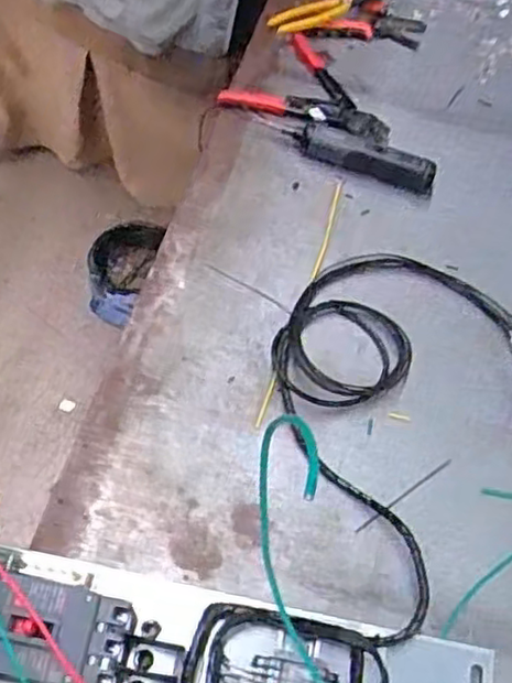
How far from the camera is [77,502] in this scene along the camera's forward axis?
0.683 meters

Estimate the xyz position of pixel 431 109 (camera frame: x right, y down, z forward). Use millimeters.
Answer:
(212, -281, 959)

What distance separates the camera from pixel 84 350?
4.577ft

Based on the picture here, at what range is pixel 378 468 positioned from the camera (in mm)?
728

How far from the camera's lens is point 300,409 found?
2.456 ft

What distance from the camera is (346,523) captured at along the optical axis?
0.700 meters

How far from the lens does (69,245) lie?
5.309 feet

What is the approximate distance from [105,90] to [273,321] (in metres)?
0.789

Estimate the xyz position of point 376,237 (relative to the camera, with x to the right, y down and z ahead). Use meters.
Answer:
(0.131, -0.113, 0.853)

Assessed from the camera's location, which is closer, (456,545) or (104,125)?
(456,545)

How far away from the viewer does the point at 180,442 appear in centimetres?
72.4

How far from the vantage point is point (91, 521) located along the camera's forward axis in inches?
26.56

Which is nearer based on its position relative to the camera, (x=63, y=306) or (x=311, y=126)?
(x=311, y=126)

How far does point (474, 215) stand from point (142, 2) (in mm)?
604

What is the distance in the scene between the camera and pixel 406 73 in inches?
38.75

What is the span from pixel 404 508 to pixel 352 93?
51.3 cm

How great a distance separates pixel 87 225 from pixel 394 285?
37.72 inches

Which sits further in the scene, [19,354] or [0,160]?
[0,160]

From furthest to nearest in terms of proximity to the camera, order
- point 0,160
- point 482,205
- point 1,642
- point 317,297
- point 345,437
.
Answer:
1. point 0,160
2. point 482,205
3. point 317,297
4. point 345,437
5. point 1,642

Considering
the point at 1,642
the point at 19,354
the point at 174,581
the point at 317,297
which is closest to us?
the point at 1,642

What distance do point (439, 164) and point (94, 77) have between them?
71.7 cm

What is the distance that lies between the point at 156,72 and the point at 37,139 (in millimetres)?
380

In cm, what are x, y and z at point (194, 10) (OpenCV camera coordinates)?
(-9.5, -50.0, 118.3)
